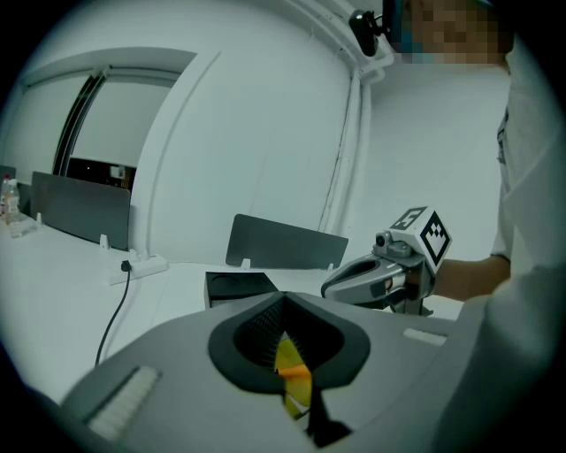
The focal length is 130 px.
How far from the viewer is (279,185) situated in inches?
28.30

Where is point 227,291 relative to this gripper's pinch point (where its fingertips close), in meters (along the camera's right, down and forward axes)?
(-0.151, 0.116, 0.200)

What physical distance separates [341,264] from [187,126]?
1.27m

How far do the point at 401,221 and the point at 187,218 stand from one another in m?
0.72

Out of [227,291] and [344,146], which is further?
[344,146]

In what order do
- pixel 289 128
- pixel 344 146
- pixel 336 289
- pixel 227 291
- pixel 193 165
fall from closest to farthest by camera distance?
pixel 336 289 < pixel 227 291 < pixel 193 165 < pixel 289 128 < pixel 344 146

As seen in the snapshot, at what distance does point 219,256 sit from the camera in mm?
635

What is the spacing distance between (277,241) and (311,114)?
33.38 inches

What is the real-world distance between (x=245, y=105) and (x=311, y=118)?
43.5 centimetres

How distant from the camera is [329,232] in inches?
33.17

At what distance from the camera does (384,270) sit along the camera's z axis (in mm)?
137

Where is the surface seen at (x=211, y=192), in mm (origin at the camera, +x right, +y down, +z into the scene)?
(-330, -155, 566)

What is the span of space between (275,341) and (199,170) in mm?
668

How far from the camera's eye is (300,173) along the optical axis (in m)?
0.77

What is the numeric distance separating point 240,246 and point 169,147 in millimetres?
558

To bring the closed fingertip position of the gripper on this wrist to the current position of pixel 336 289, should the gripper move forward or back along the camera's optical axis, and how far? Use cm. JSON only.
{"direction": "forward", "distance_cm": 3.9}

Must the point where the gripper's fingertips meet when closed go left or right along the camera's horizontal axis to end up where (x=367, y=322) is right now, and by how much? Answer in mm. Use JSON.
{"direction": "right", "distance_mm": 33}

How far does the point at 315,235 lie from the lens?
2.436ft

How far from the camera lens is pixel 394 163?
84.8 cm

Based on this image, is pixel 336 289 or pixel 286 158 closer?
pixel 336 289

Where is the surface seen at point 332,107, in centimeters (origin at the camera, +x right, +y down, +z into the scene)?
(38.1, -90.9, 78.8)

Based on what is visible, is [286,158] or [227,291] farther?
[286,158]

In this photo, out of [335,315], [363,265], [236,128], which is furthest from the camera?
[236,128]

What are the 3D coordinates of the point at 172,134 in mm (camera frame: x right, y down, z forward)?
(-492, -411, 422)

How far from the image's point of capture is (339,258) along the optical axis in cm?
90.3

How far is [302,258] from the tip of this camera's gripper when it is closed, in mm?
655

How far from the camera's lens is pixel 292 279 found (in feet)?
2.05
